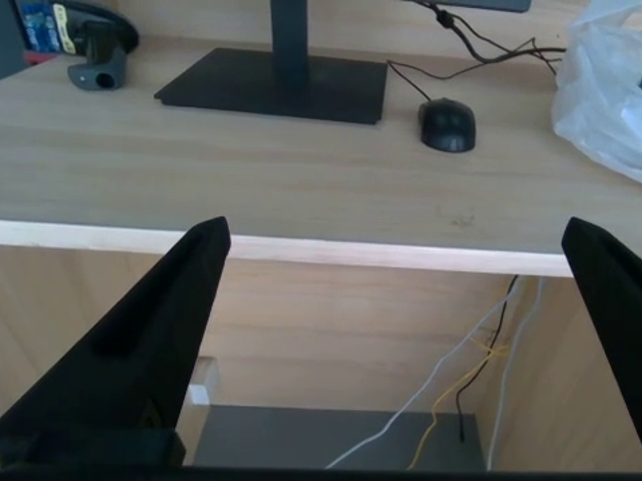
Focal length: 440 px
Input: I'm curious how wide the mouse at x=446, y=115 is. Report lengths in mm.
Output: 48mm
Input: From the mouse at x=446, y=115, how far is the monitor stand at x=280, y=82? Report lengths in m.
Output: 0.193m
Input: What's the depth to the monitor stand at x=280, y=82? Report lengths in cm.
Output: 46.4cm
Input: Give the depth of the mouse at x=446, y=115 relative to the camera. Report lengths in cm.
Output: 38.1cm
